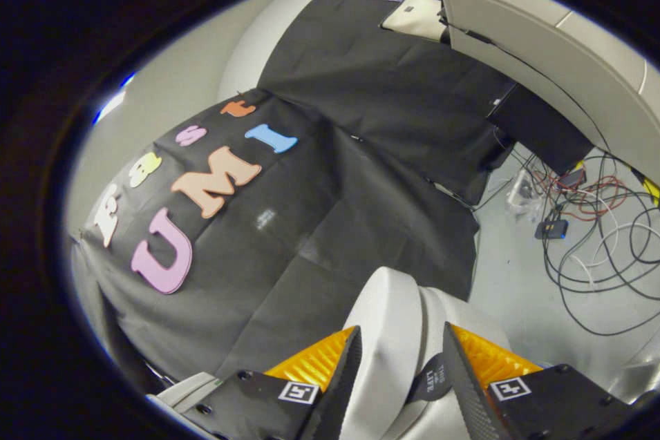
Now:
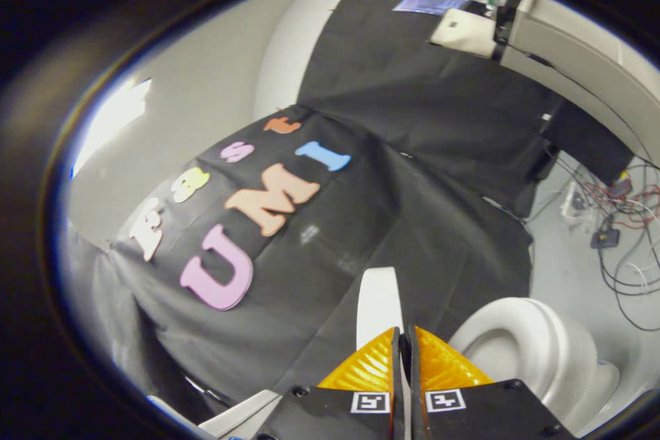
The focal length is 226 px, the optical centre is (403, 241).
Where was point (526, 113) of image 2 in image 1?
[482, 100]
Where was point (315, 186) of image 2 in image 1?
[257, 168]
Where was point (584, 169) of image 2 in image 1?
[536, 158]
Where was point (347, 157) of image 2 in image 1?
[294, 140]
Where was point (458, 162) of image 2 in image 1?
[407, 147]
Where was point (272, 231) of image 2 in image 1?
[211, 213]
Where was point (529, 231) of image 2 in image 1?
[477, 218]
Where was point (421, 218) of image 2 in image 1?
[362, 202]
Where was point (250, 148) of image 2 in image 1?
[203, 131]
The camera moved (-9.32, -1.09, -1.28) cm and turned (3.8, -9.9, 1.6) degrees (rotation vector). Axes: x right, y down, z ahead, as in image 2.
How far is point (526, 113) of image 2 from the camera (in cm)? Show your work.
In image 1: (482, 100)
Lens distortion: too large to triangulate
Depth by eye ≈ 82.7 cm
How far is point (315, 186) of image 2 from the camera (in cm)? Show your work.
In image 1: (257, 168)
Lens distortion: too large to triangulate
Depth by eye ≈ 88.5 cm
